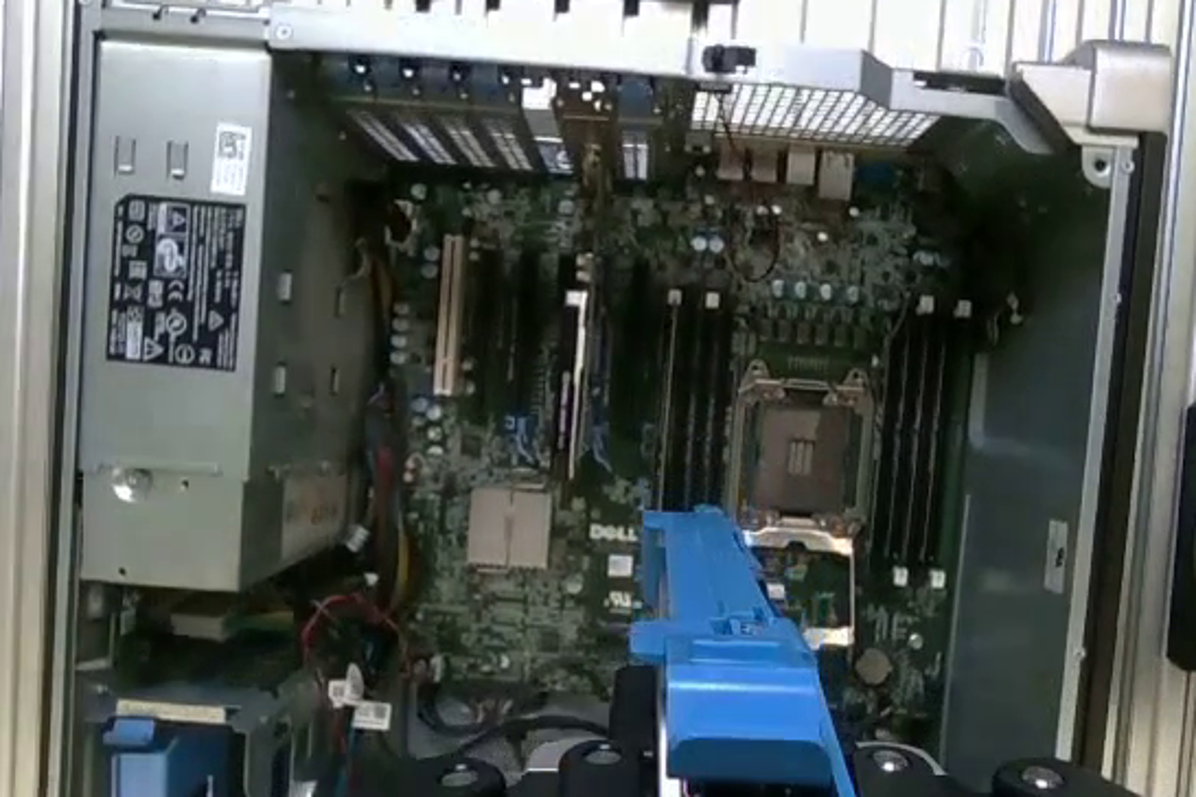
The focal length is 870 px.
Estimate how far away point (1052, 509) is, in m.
0.388
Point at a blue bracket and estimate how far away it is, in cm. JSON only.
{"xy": [734, 710], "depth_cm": 11.0}
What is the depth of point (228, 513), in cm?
34.0
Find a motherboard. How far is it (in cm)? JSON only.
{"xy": [667, 403], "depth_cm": 48.3}
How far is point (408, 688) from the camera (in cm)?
49.6
